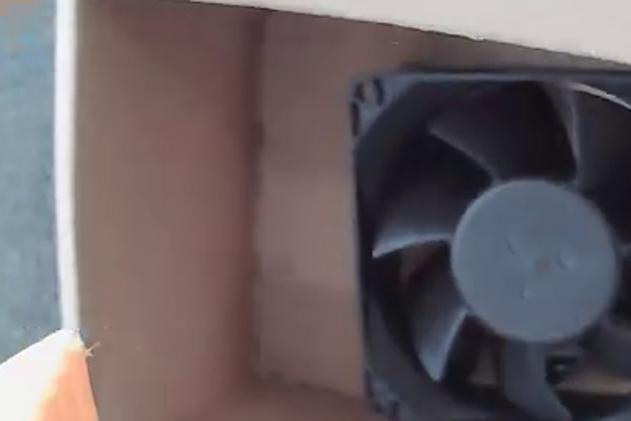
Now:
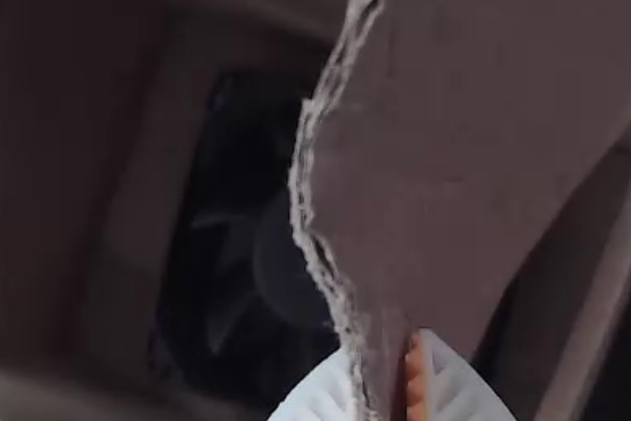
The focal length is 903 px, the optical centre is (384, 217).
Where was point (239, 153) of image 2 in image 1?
[407, 166]
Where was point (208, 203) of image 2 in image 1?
[388, 227]
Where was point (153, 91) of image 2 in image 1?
[269, 90]
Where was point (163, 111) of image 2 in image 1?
[287, 110]
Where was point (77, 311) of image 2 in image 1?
[258, 338]
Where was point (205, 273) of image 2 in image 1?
[403, 295]
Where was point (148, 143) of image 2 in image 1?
[282, 148]
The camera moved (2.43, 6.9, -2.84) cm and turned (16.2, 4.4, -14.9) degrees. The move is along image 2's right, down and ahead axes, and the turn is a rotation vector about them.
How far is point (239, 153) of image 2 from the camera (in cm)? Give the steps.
Same point in image 1: (407, 166)
Lens distortion: small
Without the rotation = (407, 166) rotated by (-16.2, -4.4, 14.9) degrees = (316, 421)
Parallax in y = 421 - 153 = 268 px
Pixels from centre = 421 - 217 = 204 px
Depth = (focal length * move down - pixels from centre * move ahead) / parallax = (903 * 6.9 - 204 * (-2.84)) / 268 = (6230.7 - (-579.36)) / 268 = 6810.06 / 268 = 25.4 cm
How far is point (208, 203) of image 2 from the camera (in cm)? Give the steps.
Same point in image 1: (388, 227)
Lens distortion: small
Without the rotation = (388, 227) rotated by (-16.2, -4.4, 14.9) degrees = (280, 479)
Parallax in y = 479 - 203 = 276 px
Pixels from centre = 479 - 217 = 262 px
Depth = (focal length * move down - pixels from centre * move ahead) / parallax = (903 * 6.9 - 262 * (-2.84)) / 276 = (6230.7 - (-744.08)) / 276 = 6974.78 / 276 = 25.3 cm
